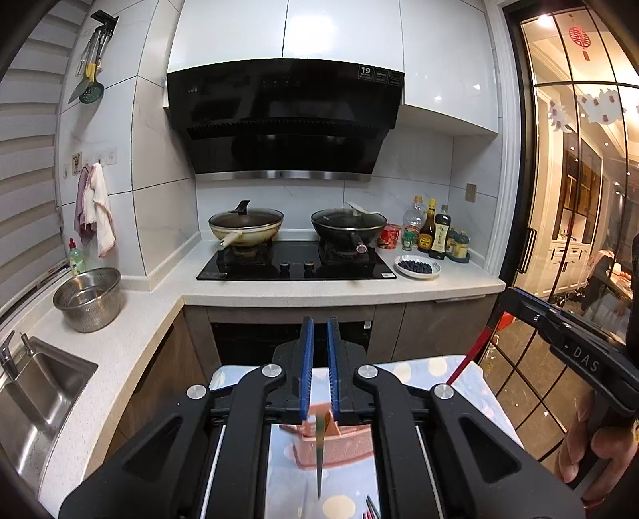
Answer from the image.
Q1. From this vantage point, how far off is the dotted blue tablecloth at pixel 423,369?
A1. approx. 54.1 centimeters

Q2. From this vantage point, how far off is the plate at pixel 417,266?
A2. approx. 96.9 centimeters

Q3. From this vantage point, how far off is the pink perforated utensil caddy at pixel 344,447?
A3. approx. 29.1 centimeters

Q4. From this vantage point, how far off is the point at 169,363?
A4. approx. 60.7 centimeters

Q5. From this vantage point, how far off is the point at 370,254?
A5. approx. 102.3 centimeters

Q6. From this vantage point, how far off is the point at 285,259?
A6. approx. 102.8 centimeters

